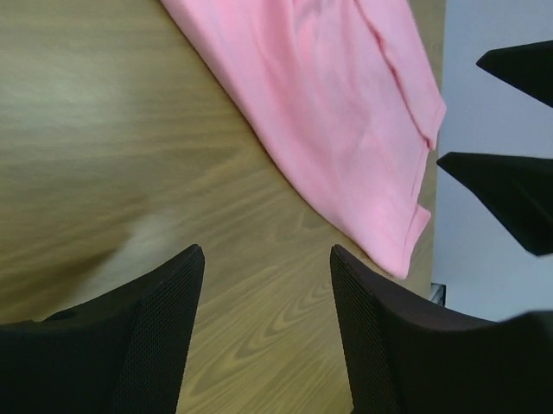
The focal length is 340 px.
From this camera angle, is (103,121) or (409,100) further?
(409,100)

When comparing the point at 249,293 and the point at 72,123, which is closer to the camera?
the point at 72,123

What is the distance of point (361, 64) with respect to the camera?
310 mm

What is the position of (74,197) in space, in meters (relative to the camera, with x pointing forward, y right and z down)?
(0.137, -0.083, -0.006)

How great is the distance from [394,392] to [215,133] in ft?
0.518

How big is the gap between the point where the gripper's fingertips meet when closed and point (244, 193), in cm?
7.2

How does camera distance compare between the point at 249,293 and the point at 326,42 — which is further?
the point at 326,42

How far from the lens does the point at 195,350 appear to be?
19.9 cm

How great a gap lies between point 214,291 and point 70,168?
4.19 inches

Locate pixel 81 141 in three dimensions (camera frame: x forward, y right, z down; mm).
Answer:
(134, -79, -28)

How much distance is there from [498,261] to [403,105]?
0.362 metres

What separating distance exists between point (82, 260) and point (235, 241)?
9.0 centimetres

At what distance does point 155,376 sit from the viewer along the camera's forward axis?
0.313ft

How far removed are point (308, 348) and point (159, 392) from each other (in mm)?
220

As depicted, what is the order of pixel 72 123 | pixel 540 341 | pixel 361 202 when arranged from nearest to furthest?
1. pixel 540 341
2. pixel 72 123
3. pixel 361 202

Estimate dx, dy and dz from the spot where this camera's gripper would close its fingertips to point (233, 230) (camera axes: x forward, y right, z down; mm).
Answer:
(62, -22, -4)

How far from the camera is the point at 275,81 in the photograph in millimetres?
221

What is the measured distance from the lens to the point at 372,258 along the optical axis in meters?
0.374

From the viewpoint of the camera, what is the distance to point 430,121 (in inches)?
18.46

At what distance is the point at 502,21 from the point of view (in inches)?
19.05

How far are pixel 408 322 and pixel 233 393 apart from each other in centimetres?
20.1

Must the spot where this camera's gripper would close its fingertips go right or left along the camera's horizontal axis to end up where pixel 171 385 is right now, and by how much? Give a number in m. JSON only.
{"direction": "left", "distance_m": 0.029}

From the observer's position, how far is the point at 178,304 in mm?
115

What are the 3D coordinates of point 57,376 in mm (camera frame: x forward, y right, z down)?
(56, -37, 28)

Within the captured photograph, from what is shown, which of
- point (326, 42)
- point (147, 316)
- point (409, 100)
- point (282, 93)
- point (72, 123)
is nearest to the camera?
point (147, 316)

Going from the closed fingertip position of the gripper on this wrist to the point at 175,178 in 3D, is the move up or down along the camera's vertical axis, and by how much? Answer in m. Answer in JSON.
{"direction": "up", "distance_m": 0.033}

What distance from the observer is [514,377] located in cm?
3.9
